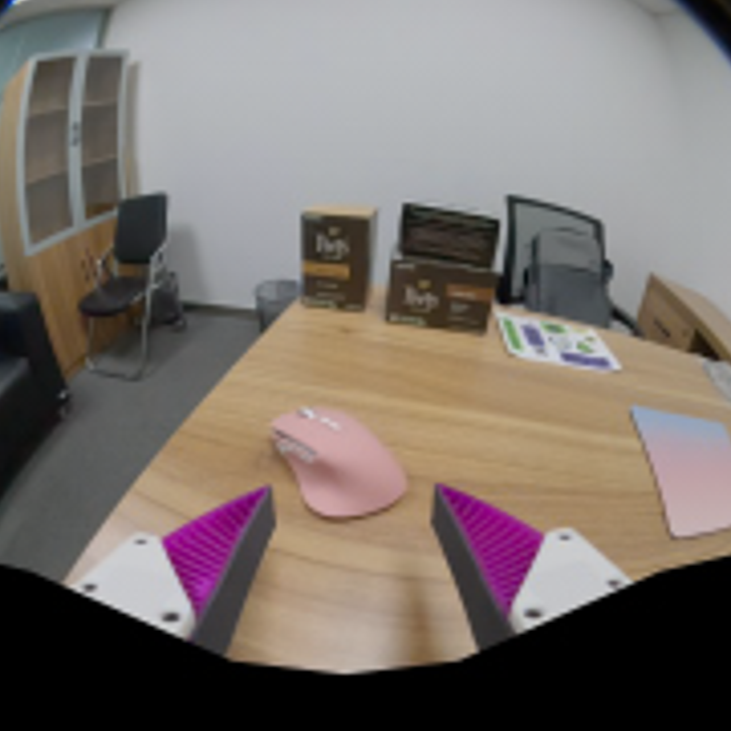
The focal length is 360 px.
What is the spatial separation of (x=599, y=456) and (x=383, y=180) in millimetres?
1574

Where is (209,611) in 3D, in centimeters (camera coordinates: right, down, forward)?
(-3.8, 6.2, 6.6)

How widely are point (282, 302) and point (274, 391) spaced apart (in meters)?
1.45

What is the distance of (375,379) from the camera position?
1.304 feet

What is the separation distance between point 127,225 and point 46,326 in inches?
31.77

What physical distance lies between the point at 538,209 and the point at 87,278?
2233 millimetres

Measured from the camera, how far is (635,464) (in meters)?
0.29

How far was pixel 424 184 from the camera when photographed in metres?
1.50

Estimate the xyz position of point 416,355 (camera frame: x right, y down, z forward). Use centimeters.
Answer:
(6.4, -1.3, 44.7)

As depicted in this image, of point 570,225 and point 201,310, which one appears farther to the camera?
point 201,310

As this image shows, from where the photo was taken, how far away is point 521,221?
3.731 ft

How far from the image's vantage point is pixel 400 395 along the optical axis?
376mm

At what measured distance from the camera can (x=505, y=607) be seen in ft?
0.22

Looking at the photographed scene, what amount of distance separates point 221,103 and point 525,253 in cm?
170.8

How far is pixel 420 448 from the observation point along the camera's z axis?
1.034ft

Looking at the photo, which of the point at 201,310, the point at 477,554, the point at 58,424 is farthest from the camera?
the point at 201,310

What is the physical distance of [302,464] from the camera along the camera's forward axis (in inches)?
10.65

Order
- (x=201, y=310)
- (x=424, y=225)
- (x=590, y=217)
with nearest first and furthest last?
(x=424, y=225) < (x=590, y=217) < (x=201, y=310)

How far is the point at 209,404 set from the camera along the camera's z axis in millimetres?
344

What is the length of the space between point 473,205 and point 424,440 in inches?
59.41

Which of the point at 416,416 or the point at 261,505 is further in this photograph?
the point at 416,416

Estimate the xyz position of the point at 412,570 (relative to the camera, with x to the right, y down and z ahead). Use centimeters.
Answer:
(3.4, 14.2, 21.6)

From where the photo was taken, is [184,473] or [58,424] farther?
[58,424]
